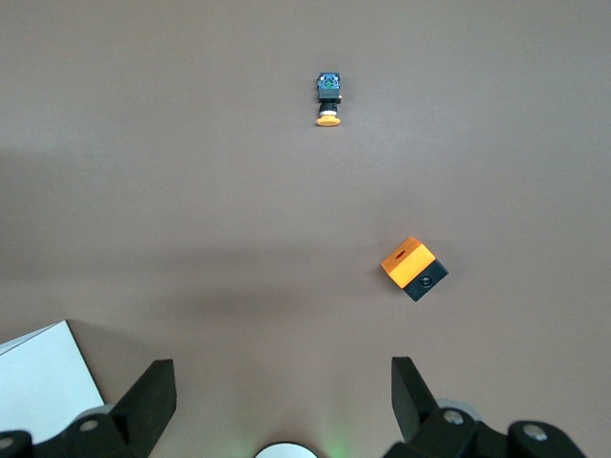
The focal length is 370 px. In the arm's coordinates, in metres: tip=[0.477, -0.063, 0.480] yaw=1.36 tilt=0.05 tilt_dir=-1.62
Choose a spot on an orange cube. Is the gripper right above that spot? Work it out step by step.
Orange cube: at (413, 267)
Going straight down, the gripper lands at: (313, 230)
Offset right in the picture ≈ 0.158 m
Offset up in the picture ≈ -0.052 m
Picture right, in the arm's axes = (cos(yaw), sin(yaw)) = (cos(1.36), sin(1.36)) = (0.209, 0.978)
Picture up, in the arm's axes = (-sin(yaw), cos(yaw)) = (-0.978, 0.209)
Move = offset right × picture right + offset up × picture up = 0.158 × (0.209, 0.978) + (-0.052) × (-0.978, 0.209) = (0.084, 0.144) m
New position = tip + move = (0.477, -0.063) + (0.084, 0.144) = (0.561, 0.081) m
Distance to move = √(0.084² + 0.144²) = 0.167 m
Lined up (within 0.02 m)? 0.167 ≥ 0.02, so no
